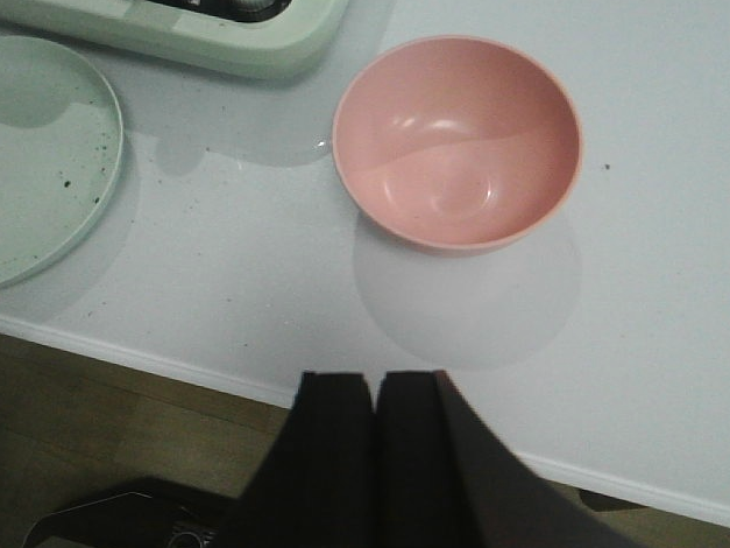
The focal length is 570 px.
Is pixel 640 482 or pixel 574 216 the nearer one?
pixel 640 482

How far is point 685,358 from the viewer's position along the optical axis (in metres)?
0.33

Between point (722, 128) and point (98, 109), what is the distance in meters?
0.41

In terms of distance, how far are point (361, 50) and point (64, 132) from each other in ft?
0.68

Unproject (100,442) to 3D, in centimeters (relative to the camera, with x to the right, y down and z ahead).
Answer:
(-48.5, 30.8, 106.8)

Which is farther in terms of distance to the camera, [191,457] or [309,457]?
[191,457]

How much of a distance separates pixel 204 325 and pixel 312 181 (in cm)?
11.3

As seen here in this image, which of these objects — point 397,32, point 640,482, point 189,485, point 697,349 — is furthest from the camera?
point 189,485

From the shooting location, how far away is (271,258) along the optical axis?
0.35 meters

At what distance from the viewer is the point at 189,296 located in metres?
0.34

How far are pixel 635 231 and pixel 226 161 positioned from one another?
26.1 centimetres

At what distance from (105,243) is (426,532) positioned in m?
0.33

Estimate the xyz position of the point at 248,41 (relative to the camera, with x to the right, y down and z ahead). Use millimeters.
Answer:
(-68, -136, 336)

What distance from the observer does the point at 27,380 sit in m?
1.11

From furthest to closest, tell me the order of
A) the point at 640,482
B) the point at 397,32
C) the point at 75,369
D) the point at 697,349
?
the point at 75,369 → the point at 397,32 → the point at 697,349 → the point at 640,482

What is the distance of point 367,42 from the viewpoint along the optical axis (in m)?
0.41

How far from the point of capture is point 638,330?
331 millimetres

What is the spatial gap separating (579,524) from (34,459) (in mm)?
1214

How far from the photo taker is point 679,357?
326 mm

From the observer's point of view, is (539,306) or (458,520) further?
(539,306)

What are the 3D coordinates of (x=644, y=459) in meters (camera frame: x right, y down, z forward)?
(0.147, 0.098, 0.308)

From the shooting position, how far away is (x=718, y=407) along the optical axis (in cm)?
31.6

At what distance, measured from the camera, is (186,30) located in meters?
0.34
